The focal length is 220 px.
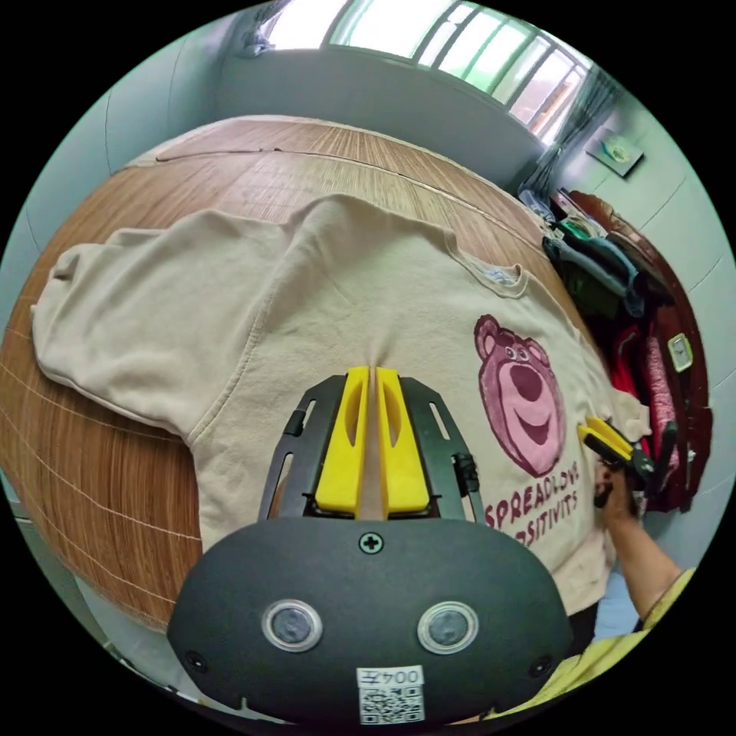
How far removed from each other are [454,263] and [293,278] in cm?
23.5

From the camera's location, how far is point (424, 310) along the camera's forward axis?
22.5 centimetres

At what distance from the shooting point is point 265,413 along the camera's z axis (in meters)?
0.141

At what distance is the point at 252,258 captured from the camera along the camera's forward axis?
18.0cm

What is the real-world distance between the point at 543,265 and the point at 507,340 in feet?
1.805

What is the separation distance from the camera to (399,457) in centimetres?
7.7

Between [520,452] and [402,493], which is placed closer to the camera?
[402,493]

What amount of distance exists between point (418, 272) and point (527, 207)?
1.671 metres

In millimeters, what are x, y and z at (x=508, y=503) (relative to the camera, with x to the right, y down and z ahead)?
(146, 135, 177)

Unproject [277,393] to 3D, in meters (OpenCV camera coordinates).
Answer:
(-0.067, 0.013, 0.149)

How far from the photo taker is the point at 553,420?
0.251 m

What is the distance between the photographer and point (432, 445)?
3.14 inches

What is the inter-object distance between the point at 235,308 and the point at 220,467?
125 mm

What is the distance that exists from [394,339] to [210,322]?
16.3 centimetres

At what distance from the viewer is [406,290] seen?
0.228m

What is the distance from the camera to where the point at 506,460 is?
19.5cm

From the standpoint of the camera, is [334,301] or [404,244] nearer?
[334,301]

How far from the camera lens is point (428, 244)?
0.277 meters

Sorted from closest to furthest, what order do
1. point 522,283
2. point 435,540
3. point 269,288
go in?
1. point 435,540
2. point 269,288
3. point 522,283

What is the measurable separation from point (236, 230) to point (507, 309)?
0.392 meters

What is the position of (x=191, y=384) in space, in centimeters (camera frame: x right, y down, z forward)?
(-13.0, 0.7, 12.6)

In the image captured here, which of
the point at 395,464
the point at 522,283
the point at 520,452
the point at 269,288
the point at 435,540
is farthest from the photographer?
the point at 522,283

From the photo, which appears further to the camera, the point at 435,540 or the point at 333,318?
the point at 333,318
